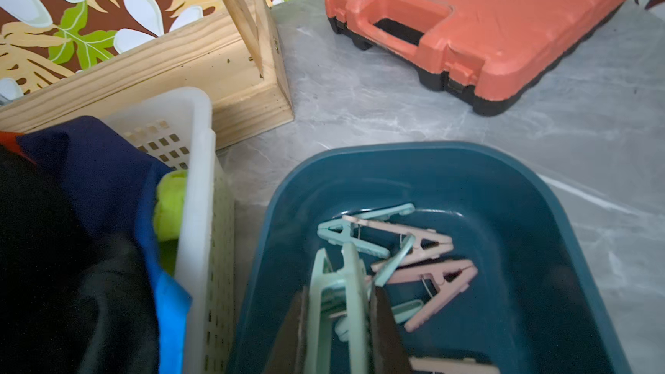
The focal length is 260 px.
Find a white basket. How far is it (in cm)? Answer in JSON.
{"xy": [165, 124], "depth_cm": 22.0}
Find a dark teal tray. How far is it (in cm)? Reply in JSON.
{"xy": [528, 320], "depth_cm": 14.6}
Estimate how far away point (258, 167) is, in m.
0.285
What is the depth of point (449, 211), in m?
0.196
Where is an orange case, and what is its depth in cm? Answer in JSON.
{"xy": [502, 0], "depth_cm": 23.8}
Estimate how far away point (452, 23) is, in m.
0.238
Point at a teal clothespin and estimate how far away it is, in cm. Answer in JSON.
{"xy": [334, 230], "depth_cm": 21.2}
